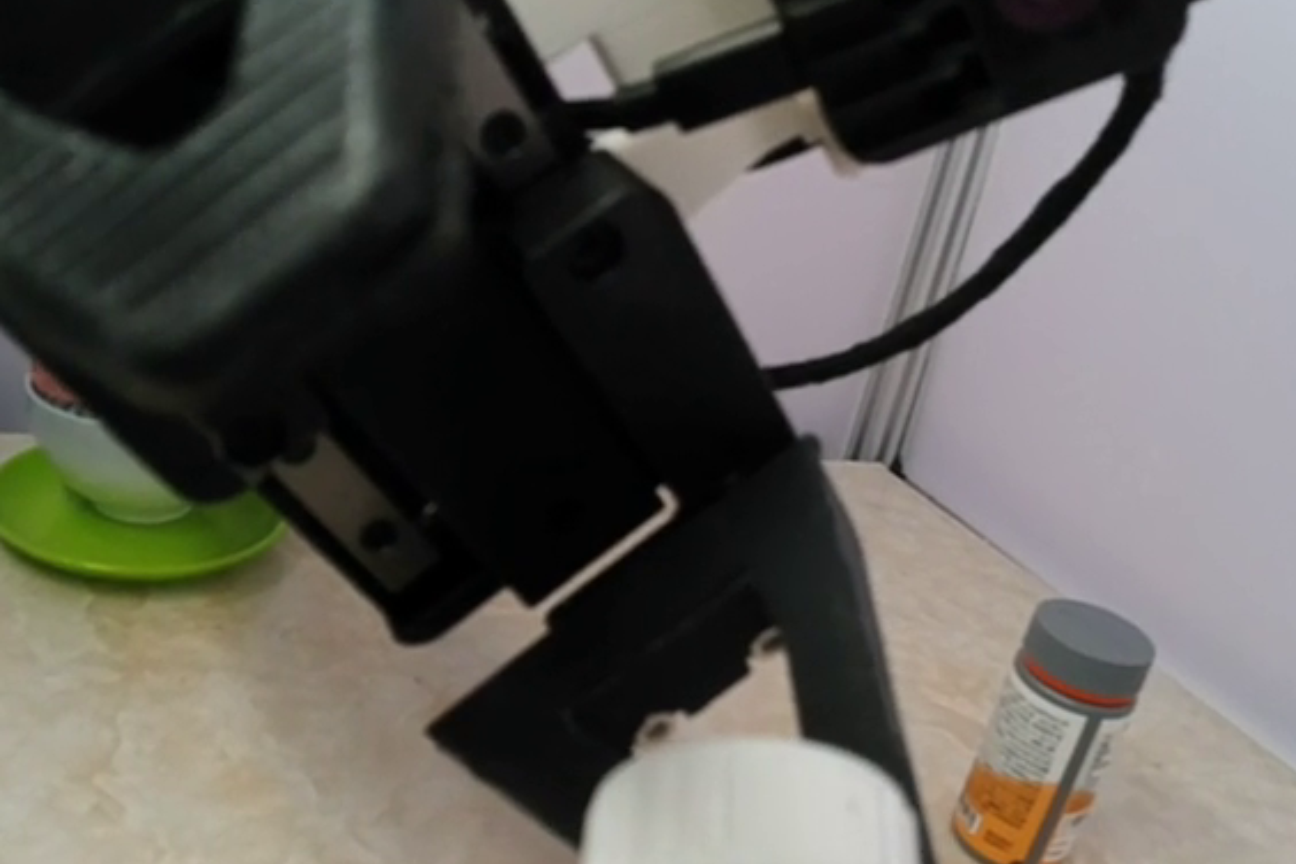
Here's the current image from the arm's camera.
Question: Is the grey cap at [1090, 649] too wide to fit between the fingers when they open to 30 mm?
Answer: yes

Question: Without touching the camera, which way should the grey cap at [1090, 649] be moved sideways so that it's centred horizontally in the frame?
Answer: left

